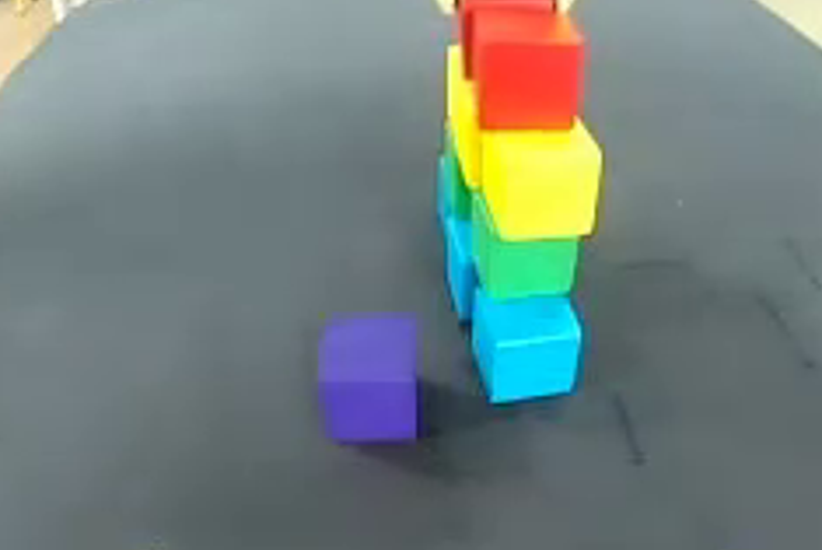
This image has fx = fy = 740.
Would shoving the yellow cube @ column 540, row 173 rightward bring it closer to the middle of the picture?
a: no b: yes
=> a
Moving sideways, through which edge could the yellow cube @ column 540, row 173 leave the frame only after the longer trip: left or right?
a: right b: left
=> b
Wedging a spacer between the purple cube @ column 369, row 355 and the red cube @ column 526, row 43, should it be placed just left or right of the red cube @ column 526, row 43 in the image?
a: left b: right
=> a
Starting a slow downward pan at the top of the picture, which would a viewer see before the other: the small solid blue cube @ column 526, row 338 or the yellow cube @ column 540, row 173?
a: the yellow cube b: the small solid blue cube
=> a
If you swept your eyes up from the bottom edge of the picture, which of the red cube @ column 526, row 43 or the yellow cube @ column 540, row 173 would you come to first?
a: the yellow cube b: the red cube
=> a
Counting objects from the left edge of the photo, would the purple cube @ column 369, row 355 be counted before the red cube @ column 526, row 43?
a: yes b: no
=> a
